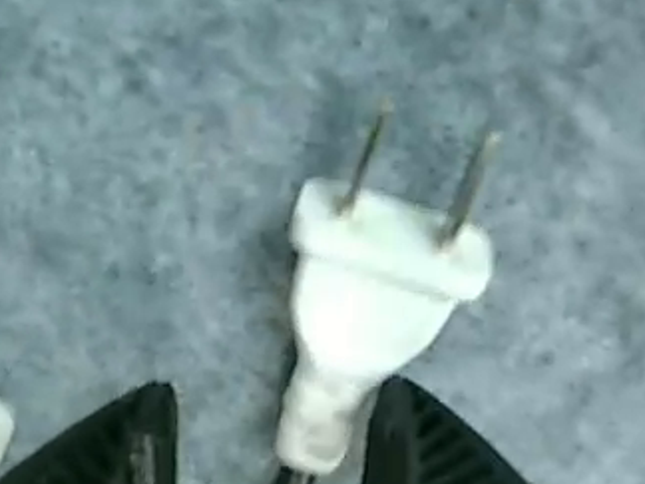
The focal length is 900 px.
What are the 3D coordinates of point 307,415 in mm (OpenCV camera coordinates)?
(-2, 26, 135)

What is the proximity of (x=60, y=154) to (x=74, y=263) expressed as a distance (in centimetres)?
1.7

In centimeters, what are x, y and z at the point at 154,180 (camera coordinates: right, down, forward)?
(-2.4, -0.9, 12.9)

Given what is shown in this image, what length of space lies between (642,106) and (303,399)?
6.3 cm

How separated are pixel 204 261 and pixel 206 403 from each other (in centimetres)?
2.4

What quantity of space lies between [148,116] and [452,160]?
0.04 metres

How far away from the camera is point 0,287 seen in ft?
0.44

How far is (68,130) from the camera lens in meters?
0.13

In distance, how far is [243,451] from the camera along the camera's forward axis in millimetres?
146

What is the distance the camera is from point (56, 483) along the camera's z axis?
103 mm

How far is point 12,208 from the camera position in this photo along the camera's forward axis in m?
0.13

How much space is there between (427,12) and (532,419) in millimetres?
66

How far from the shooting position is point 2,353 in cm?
13.8

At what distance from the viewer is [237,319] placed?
0.14m

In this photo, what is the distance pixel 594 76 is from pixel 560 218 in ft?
0.07

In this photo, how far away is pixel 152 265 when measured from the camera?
134 millimetres

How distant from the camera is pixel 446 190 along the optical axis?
0.432 ft

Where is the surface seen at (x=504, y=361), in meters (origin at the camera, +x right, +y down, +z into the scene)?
(0.028, 0.019, 0.142)
